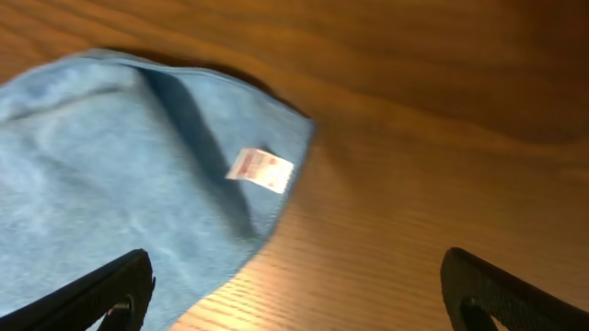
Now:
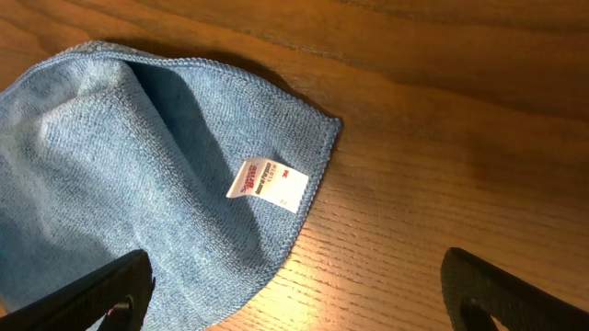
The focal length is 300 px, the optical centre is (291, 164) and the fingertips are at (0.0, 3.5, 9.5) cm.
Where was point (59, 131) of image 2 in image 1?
[67, 125]
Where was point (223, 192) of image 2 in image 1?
[222, 176]
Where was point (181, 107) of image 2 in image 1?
[184, 107]
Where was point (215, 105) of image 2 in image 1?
[214, 106]
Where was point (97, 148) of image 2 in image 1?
[106, 141]
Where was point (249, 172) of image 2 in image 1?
[244, 160]
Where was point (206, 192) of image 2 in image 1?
[209, 176]
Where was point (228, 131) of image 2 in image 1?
[225, 127]
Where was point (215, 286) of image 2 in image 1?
[213, 257]
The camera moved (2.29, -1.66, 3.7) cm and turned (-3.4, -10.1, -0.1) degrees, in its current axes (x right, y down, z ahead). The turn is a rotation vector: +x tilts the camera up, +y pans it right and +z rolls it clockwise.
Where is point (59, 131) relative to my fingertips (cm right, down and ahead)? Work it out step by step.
In image 1: (67, 125)
Lens distortion: small
With the camera's turn undone = (67, 125) rotated by (3.4, 10.1, 0.1) degrees = (139, 111)
Shift in x = 139 - 59 = 80 px
Pixels from centre = 139 - 291 = -152 px
Depth = (focal length × move right - pixels from centre × move ahead) / shift = (300 × 2.29 - (-152) × 3.7) / 80 = (687 - (-562.4)) / 80 = 1249.4 / 80 = 15.6 cm
Right of the camera ≈ -12.3 cm
Down from the camera ≈ -1.8 cm
From the fingertips = (right, down, depth) - fingertips = (-12.3, -1.8, 15.6) - (0.0, 3.5, 9.5) = (-12.3, -5.3, 6.1) cm
Between the fingers? no
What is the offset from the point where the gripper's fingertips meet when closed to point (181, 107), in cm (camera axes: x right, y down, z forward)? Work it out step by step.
In image 1: (184, 107)
Lens distortion: small
With the camera's turn undone = (184, 107) rotated by (3.4, 10.1, 0.1) degrees = (240, 91)
Shift in x = 240 - 181 = 59 px
Pixels from centre = 240 - 291 = -51 px
Depth = (focal length × move right - pixels from centre × move ahead) / shift = (300 × 2.29 - (-51) × 3.7) / 59 = (687 - (-188.7)) / 59 = 875.7 / 59 = 14.8 cm
Right of the camera = (x - centre x) × depth / focal length = (181 - 291) × 14.8 / 300 = -5.4 cm
Down from the camera = (y - centre y) × depth / focal length = (107 - 164) × 14.8 / 300 = -2.8 cm
From the fingertips = (right, down, depth) - fingertips = (-5.4, -2.8, 14.8) - (0.0, 3.5, 9.5) = (-5.4, -6.3, 5.3) cm
Between the fingers? no
